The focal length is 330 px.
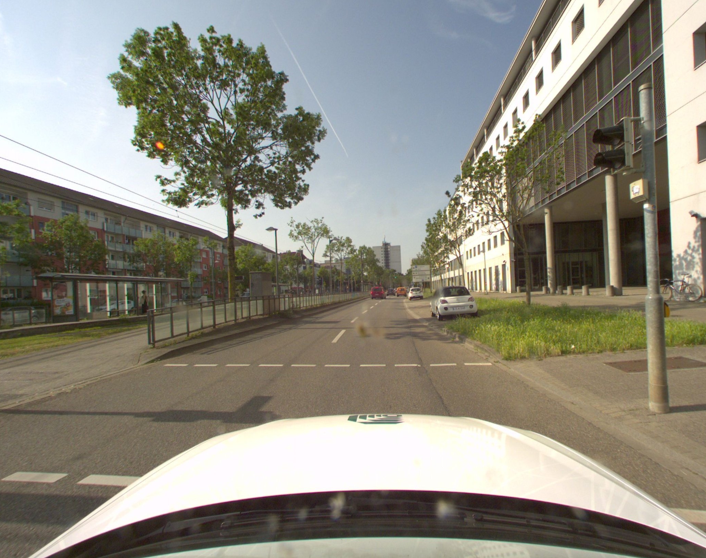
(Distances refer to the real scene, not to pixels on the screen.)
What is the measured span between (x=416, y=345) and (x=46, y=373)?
26.4 ft

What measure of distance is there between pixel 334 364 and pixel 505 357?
11.3ft

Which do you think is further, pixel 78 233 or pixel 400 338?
pixel 78 233

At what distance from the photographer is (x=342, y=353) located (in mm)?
7983

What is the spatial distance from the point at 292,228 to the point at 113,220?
40.7m

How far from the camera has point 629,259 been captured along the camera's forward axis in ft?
107

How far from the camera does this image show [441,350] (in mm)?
7619

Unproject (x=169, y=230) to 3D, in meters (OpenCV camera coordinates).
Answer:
(-33.55, -8.82, 63.39)

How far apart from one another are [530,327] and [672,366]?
2818mm

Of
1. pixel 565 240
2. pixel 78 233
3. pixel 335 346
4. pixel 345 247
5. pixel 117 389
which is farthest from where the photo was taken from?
pixel 345 247

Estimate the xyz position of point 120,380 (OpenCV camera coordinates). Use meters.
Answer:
(-4.25, 1.85, 6.30)

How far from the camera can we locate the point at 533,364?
5966 mm

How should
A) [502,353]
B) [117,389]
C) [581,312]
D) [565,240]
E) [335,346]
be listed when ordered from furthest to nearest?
1. [565,240]
2. [581,312]
3. [335,346]
4. [502,353]
5. [117,389]

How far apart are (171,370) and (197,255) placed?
83.7 ft

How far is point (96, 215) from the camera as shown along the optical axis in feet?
159

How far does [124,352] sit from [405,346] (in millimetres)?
7029

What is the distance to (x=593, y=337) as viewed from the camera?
6654 mm

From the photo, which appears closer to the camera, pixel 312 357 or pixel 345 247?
pixel 312 357

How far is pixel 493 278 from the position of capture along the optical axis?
39526mm

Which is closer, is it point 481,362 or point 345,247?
point 481,362

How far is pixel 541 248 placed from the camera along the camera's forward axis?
33.7 m

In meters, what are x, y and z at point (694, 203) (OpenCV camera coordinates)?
(13.14, -2.84, 12.09)

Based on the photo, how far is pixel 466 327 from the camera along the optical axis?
9055 mm
